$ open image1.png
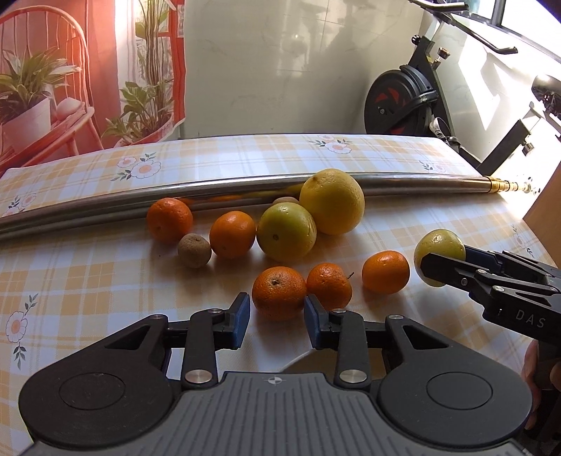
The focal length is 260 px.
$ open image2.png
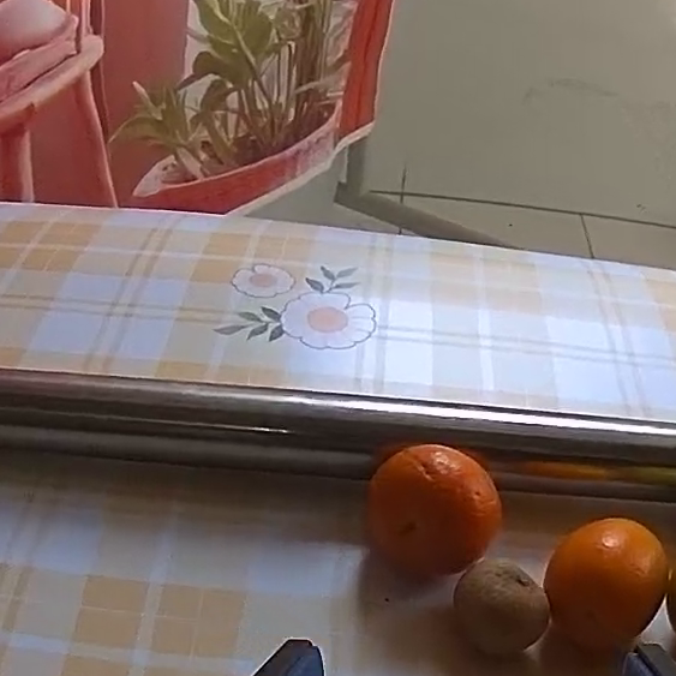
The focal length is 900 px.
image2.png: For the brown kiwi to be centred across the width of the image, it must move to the left.
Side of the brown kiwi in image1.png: left.
